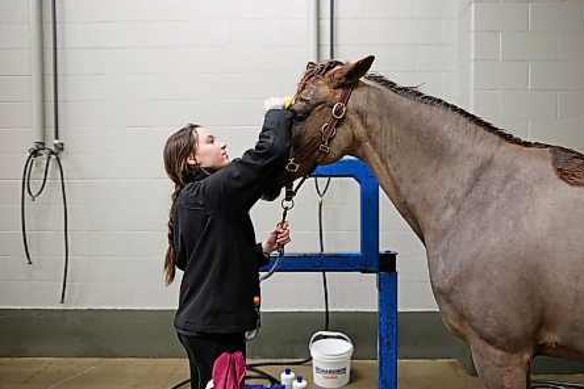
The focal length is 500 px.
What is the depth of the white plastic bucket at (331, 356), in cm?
292.2
